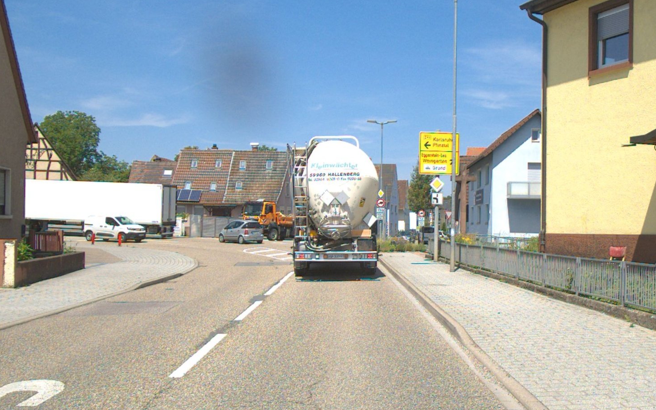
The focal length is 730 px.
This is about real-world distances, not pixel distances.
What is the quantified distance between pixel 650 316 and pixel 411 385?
14.7ft

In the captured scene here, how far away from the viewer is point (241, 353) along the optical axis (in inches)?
352

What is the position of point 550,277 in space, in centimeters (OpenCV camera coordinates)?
(449, 139, 1439)

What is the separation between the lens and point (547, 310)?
11.7m

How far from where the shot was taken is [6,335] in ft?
34.7

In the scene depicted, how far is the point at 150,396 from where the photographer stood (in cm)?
671

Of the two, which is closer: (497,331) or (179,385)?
(179,385)

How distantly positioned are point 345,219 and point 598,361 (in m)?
12.2

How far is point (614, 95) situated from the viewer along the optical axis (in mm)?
16417

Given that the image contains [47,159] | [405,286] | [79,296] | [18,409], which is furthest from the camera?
[47,159]

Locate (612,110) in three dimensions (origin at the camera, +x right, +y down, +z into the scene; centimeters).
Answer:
(655, -207, 1644)

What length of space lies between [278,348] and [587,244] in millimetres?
10365

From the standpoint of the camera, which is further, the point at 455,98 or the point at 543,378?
the point at 455,98

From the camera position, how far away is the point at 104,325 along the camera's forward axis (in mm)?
11590

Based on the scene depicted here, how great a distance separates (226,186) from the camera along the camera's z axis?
72.1 m

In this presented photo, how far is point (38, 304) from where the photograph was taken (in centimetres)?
1418

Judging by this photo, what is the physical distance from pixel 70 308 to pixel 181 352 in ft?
18.1

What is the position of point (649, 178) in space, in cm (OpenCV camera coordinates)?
(698, -56, 1545)

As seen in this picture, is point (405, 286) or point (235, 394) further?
point (405, 286)

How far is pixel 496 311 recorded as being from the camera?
1172 cm

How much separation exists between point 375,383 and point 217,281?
14.5m

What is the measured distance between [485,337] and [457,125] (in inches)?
511

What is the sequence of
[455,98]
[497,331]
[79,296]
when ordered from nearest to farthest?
[497,331] < [79,296] < [455,98]
